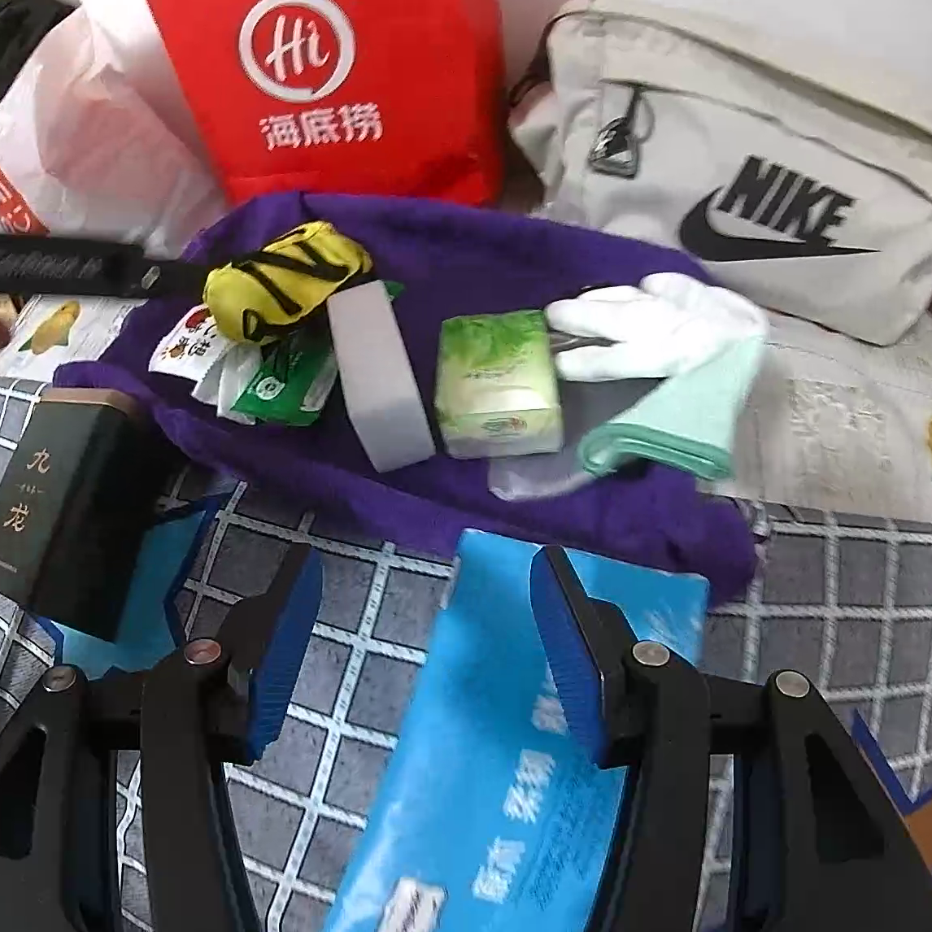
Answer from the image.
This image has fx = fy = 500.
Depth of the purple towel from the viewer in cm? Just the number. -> 32.2
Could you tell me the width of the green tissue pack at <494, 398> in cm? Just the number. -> 5.7
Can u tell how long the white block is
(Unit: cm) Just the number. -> 9.1
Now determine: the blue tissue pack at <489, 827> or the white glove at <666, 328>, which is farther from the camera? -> white glove
